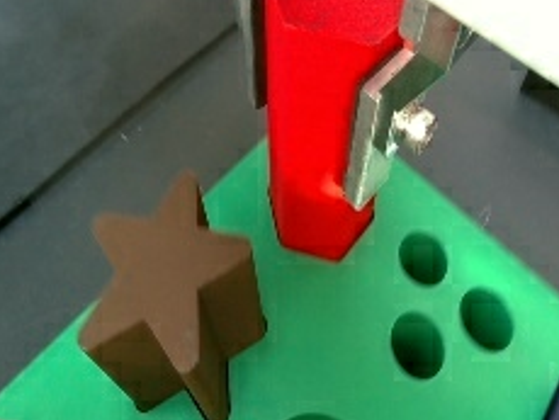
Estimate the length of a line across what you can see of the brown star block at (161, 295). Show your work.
Actual size ≈ 5.3 cm
Edge pixels: (106, 288), (261, 309)
Apparent size = √((261 - 106)² + (309 - 288)²) = 156 px
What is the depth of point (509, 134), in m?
0.272
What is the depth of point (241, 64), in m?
0.317
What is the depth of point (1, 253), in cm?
24.2
